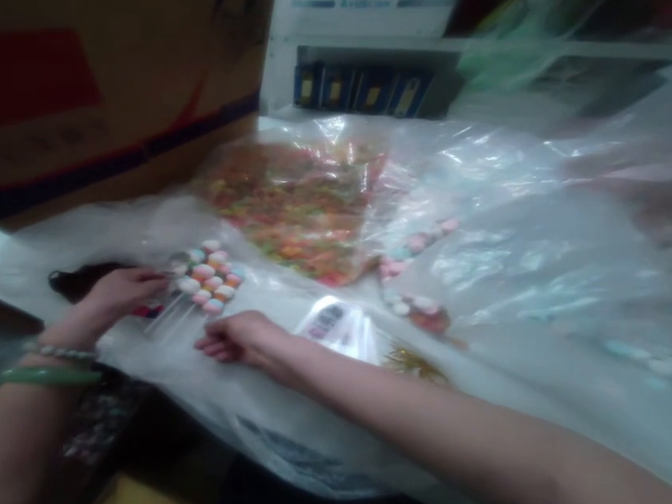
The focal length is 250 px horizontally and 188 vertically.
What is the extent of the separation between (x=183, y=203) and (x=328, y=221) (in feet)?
0.992

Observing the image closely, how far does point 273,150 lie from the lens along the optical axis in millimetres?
548

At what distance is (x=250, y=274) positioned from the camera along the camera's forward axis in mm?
412

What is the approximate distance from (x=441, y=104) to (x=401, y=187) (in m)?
0.835

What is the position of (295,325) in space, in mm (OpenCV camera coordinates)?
(-59, 140, 361)

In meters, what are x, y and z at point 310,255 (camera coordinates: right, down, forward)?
(-0.046, 0.009, 0.443)

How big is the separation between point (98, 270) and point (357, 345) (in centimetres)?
43.9

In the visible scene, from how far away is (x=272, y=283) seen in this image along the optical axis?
40.7cm

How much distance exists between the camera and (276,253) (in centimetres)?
43.8

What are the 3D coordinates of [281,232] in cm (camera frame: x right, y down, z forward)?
(-10.8, -5.0, 49.0)

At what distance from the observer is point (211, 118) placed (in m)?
0.513

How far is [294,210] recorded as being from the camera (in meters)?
0.551

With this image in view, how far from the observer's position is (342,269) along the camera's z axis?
442 mm

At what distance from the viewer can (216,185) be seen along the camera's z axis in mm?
523

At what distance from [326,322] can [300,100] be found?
1.295m

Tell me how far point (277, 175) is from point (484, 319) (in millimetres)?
506

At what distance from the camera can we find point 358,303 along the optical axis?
40.9cm

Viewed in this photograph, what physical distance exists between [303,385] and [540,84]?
119.7cm
